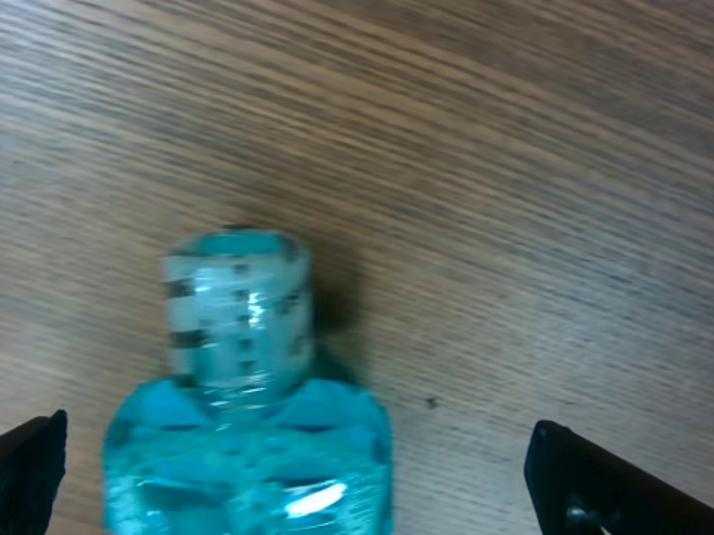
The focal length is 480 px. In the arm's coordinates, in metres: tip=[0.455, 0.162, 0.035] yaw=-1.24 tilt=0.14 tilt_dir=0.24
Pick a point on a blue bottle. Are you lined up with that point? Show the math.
Blue bottle: pixel (247, 445)
Going straight down, the gripper lands at: (293, 413)
Offset right in the image ≈ -0.010 m
Offset up in the image ≈ -0.006 m
Image right, in the arm's axes = (cos(yaw), sin(yaw)) = (cos(-1.24), sin(-1.24)) = (0.325, -0.946)
Image up, in the arm's axes = (-sin(yaw), cos(yaw)) = (0.946, 0.325)
Move = offset right × image right + offset up × image up = -0.010 × (0.325, -0.946) + (-0.006) × (0.946, 0.325) = (-0.009, 0.008) m
New position = tip + move = (0.455, 0.162) + (-0.009, 0.008) = (0.446, 0.170) m
Distance to move = √((-0.009)² + 0.008²) = 0.012 m
Lined up (within 0.02 m)? 0.012 < 0.02, so yes
